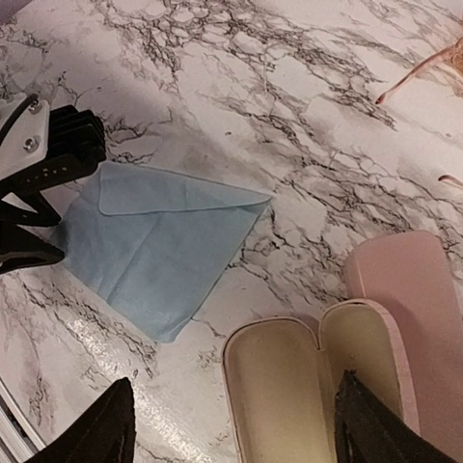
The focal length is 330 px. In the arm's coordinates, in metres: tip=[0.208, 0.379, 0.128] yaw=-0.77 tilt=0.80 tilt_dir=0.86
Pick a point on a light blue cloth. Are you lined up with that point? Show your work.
Light blue cloth: pixel (149, 236)
Where the gripper would land if lowered straight down: (244, 372)
Gap right in the image ~ -0.067 m
Gap up in the image ~ 0.094 m
Image right, in the arm's axes = (cos(yaw), sin(yaw)) = (cos(-0.77), sin(-0.77)) = (0.718, -0.696)
Image up, in the arm's axes = (-sin(yaw), cos(yaw)) = (0.696, 0.718)
Move = gap right * image right + gap up * image up = -0.067 * (0.718, -0.696) + 0.094 * (0.696, 0.718) = (0.017, 0.114) m
New position = tip + move = (0.208, 0.379) + (0.017, 0.114) = (0.225, 0.493) m
Distance to move = sqrt(0.017**2 + 0.114**2) = 0.115 m
Lined up (within 0.02 m)? 0.115 >= 0.02, so no
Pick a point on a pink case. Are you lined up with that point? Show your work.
Pink case: pixel (400, 272)
Where the gripper would land if lowered straight down: (244, 372)
Gap right in the image ~ 0.098 m
Gap up in the image ~ 0.053 m
Image right, in the arm's axes = (cos(yaw), sin(yaw)) = (cos(-0.77), sin(-0.77)) = (0.718, -0.696)
Image up, in the arm's axes = (-sin(yaw), cos(yaw)) = (0.696, 0.718)
Move = gap right * image right + gap up * image up = 0.098 * (0.718, -0.696) + 0.053 * (0.696, 0.718) = (0.107, -0.030) m
New position = tip + move = (0.208, 0.379) + (0.107, -0.030) = (0.315, 0.349) m
Distance to move = sqrt(0.107**2 + (-0.030)**2) = 0.111 m
Lined up (within 0.02 m)? 0.111 >= 0.02, so no
